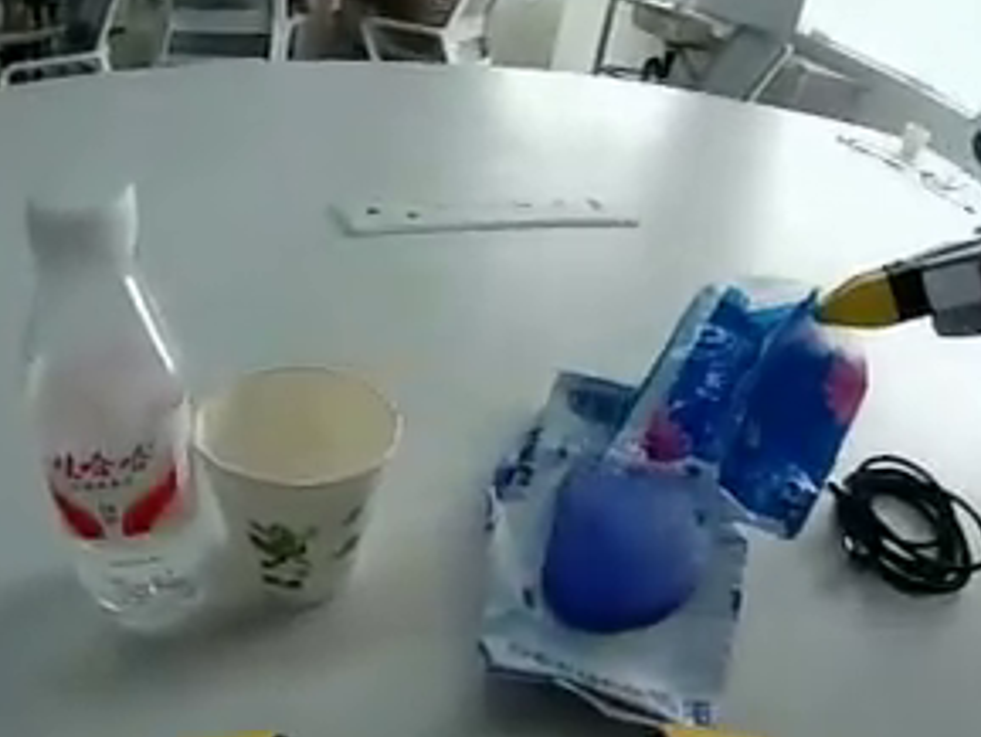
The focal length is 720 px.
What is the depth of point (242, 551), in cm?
26.8
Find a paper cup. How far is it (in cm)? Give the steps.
Location: (300, 439)
Edges: (245, 574), (321, 367)
Size in the image = sqrt((321 - 245)^2 + (574 - 367)^2) = 221 px
Real size ≈ 8.7 cm
Depth = focal length * real size / size in the image = 720 * 8.7 / 221 = 28.3 cm
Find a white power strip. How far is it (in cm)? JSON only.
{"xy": [368, 219], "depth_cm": 55.8}
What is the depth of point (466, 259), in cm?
53.5
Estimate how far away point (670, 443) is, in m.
0.324
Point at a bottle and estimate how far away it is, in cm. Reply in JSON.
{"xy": [103, 388], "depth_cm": 18.6}
